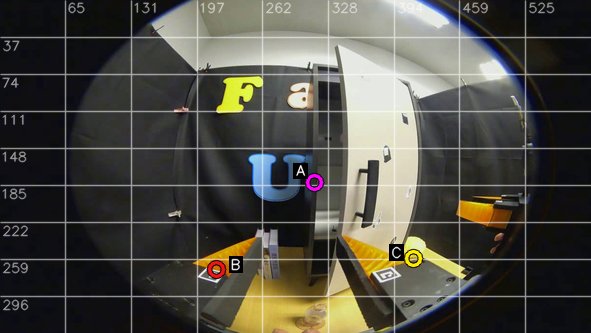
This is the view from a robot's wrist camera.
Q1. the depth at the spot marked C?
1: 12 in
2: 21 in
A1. 2

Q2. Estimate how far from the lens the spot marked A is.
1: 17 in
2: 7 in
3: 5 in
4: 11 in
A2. 1

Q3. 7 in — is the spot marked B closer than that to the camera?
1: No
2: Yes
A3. 2

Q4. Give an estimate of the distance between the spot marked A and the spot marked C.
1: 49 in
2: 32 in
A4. 2

